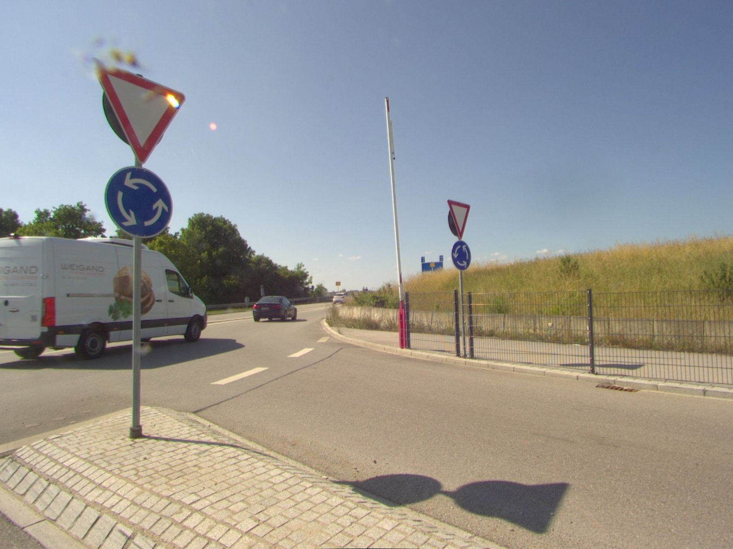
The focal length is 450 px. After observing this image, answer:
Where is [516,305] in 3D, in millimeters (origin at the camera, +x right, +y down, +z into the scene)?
(5854, 1159, 17557)

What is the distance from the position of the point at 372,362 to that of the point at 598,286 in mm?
12006

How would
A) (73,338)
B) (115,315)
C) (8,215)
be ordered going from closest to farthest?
1. (73,338)
2. (115,315)
3. (8,215)

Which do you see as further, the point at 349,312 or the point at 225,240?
the point at 225,240

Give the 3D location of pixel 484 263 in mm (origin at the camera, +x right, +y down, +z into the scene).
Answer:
(6572, -574, 24896)

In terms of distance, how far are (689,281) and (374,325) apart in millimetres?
11103

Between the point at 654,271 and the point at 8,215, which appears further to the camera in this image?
the point at 8,215

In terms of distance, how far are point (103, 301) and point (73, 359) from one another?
1.39 m

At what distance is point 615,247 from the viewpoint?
24634mm

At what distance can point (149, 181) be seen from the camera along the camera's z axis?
13.0ft

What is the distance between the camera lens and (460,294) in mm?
20577

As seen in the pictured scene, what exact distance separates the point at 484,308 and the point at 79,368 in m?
11.7

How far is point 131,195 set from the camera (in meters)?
3.83

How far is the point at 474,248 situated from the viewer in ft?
30.0

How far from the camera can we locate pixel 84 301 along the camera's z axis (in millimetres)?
9917

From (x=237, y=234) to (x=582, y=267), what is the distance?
57090 millimetres

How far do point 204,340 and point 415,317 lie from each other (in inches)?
287

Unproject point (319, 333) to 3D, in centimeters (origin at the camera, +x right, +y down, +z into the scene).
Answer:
(-170, 203, 1608)

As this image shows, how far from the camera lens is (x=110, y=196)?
12.0ft

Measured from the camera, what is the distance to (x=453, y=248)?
886 cm

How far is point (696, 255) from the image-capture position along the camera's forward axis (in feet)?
63.9

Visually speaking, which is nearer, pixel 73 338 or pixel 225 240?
pixel 73 338

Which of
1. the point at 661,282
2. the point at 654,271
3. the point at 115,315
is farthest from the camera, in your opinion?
the point at 654,271
